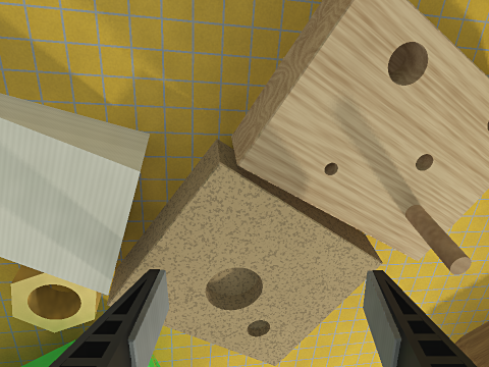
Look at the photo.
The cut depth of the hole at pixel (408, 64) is 0.016 m.
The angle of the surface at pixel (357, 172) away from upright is 90 degrees.
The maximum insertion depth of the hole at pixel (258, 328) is 0.005 m.
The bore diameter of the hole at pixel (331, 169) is 0.005 m.
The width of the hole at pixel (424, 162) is 0.008 m.
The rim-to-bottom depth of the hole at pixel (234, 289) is 0.009 m.
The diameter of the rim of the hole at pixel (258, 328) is 0.012 m.
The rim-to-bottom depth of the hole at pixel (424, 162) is 0.006 m.
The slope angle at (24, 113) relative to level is 90 degrees.
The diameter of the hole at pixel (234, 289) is 0.026 m.
